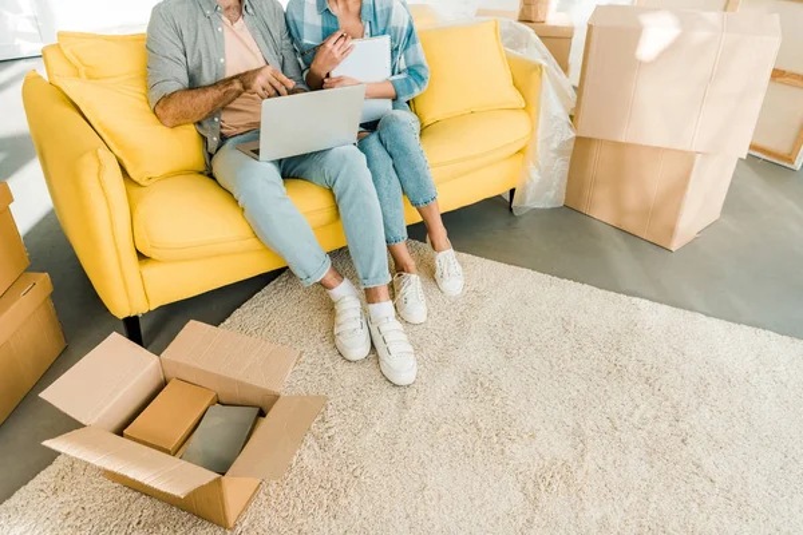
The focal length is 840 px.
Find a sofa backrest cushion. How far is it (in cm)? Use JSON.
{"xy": [126, 106], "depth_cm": 239.5}
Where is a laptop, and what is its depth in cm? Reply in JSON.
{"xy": [307, 123], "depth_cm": 228.9}
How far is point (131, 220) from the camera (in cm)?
223.9
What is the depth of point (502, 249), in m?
2.967
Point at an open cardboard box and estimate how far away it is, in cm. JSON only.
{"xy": [196, 364], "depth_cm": 204.3}
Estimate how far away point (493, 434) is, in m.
2.156
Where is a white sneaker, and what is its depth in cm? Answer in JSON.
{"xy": [394, 351], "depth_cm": 232.6}
